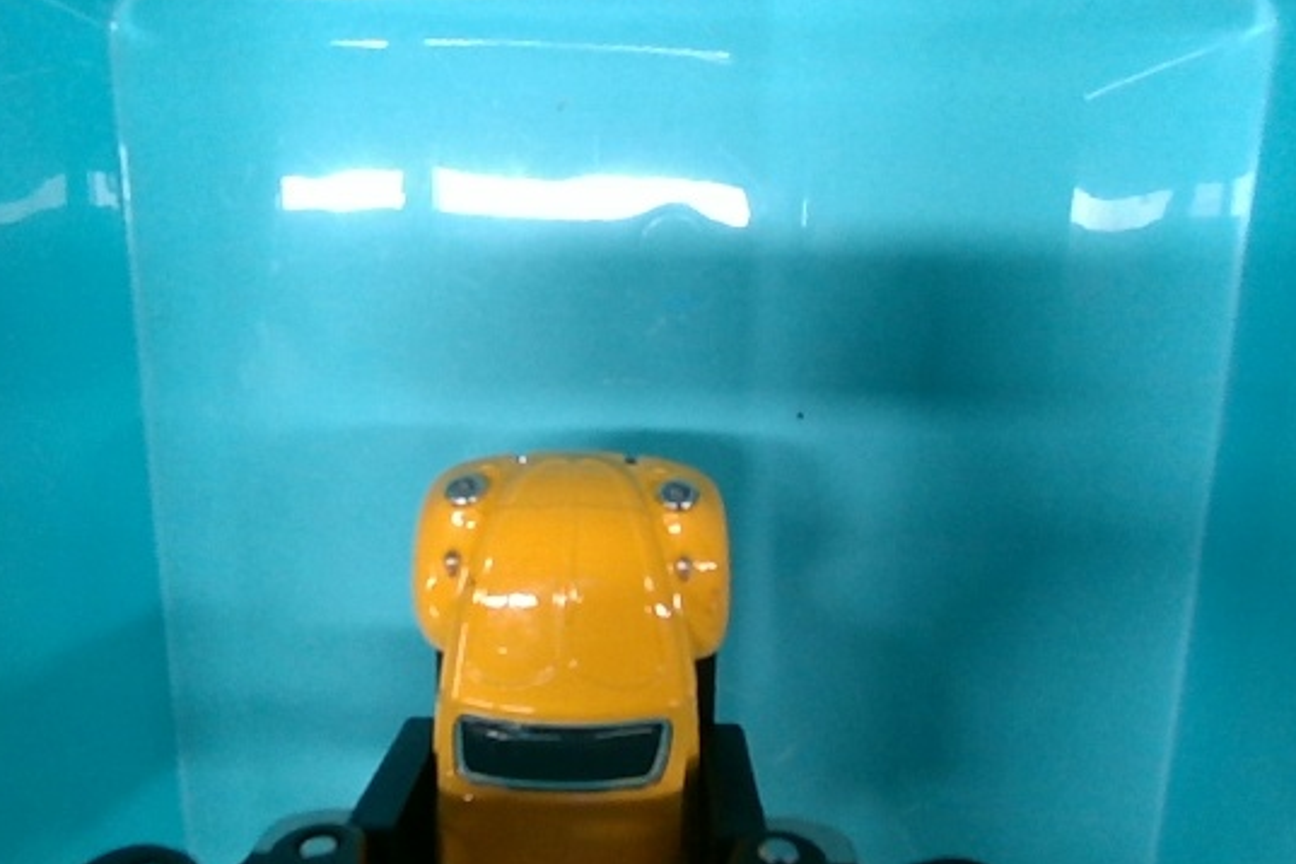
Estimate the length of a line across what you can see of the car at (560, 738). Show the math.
Physical size ≈ 3.9 cm
Edge pixels: (435, 738), (703, 738)
Size in the image = 703 - 435 = 268 px
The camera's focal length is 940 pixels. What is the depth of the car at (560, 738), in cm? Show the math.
Depth = focal length × physical size / size in the image = 940 × 3.9 / 268 = 13.7 cm
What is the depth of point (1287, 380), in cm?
16.9
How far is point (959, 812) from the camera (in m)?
0.205
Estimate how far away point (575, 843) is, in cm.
13.1
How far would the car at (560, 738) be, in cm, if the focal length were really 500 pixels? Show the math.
Depth = focal length × physical size / size in the image = 500 × 3.9 / 268 = 7.3 cm
